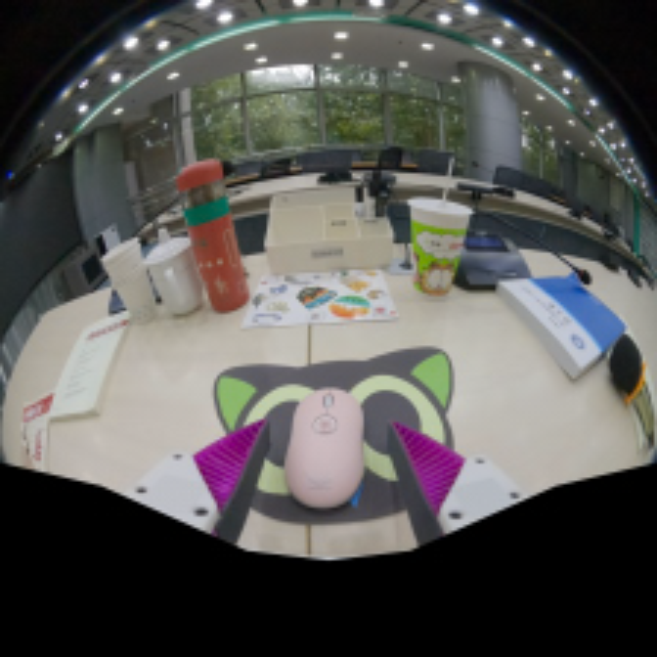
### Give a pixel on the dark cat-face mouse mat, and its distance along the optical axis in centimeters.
[373, 385], 24 centimeters

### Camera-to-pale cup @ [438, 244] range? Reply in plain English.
The distance from the camera to the pale cup @ [438, 244] is 29 centimeters.

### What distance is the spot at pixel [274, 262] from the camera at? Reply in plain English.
From the look of it, the spot at pixel [274, 262] is 42 centimeters from the camera.

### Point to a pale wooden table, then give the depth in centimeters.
[494, 379], 23 centimeters

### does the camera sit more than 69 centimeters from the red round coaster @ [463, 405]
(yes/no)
I don't see any red round coaster in this image.

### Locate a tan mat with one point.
I don't see a tan mat.

